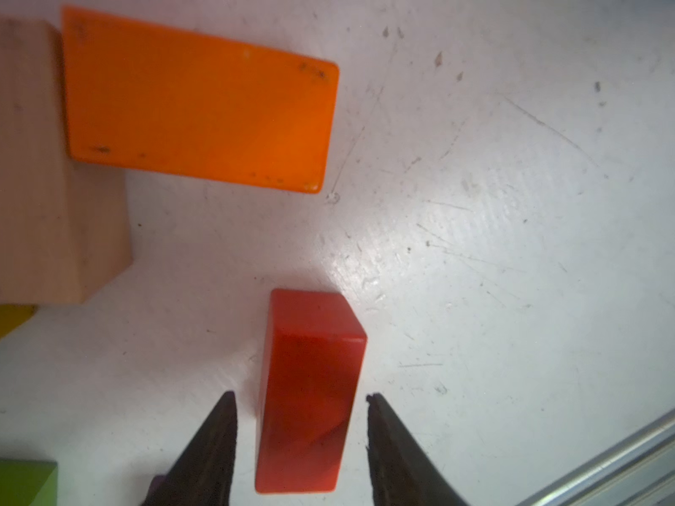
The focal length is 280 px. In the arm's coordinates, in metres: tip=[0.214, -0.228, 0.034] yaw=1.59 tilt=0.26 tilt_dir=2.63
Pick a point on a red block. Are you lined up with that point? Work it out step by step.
Red block: pixel (309, 345)
Spot straight below the gripper: (299, 408)
Gap right in the picture ≈ 0.002 m
Gap up in the picture ≈ 0.026 m
Picture right, in the arm's axes = (cos(yaw), sin(yaw)) = (cos(1.59), sin(1.59)) = (-0.019, 1.000)
Picture up, in the arm's axes = (-sin(yaw), cos(yaw)) = (-1.000, -0.019)
Move = gap right × picture right + gap up × picture up = 0.002 × (-0.019, 1.000) + 0.026 × (-1.000, -0.019) = (-0.026, 0.002) m
Target = tip + move = (0.214, -0.228) + (-0.026, 0.002) = (0.188, -0.226) m
Length of the move = √((-0.026)² + 0.002²) = 0.026 m
Lined up (within 0.02 m)? 0.026 ≥ 0.02, so no
